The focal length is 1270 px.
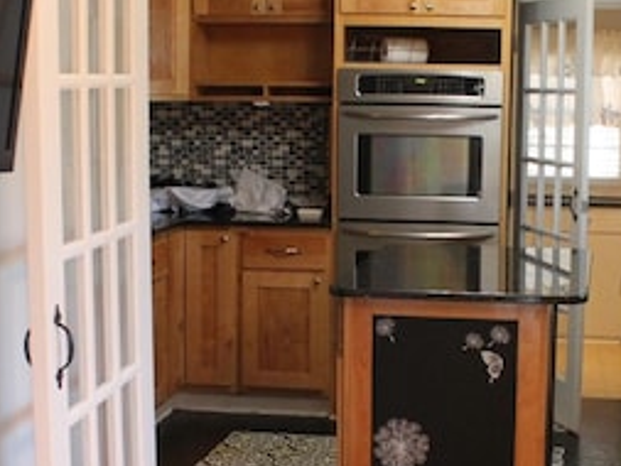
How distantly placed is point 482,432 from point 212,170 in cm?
303

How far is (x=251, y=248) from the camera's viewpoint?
592cm

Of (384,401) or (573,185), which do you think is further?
(573,185)

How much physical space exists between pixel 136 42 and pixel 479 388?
62.0 inches

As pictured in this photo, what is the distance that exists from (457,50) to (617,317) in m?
2.48

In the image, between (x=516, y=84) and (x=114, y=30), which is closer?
(x=114, y=30)

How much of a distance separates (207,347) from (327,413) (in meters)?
0.64

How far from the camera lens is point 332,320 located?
5832 mm

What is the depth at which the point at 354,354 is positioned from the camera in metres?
3.86

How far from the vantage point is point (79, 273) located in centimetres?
252

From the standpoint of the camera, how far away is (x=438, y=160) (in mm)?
5720

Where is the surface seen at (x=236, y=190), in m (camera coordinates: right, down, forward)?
(-0.35, -0.21, 6.26)

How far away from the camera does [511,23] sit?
579 cm

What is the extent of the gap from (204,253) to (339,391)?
207 centimetres

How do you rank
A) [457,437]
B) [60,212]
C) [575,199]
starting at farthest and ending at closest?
[575,199]
[457,437]
[60,212]

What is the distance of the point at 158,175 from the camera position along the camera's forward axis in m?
6.53

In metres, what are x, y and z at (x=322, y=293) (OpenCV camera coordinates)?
(0.06, 0.28, 5.87)

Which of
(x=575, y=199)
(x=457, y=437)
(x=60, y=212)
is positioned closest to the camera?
(x=60, y=212)

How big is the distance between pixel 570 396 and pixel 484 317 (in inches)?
79.9

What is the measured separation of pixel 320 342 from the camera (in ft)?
19.3

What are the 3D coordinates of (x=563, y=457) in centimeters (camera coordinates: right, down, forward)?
(107, 95, 529)

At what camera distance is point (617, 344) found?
774 cm
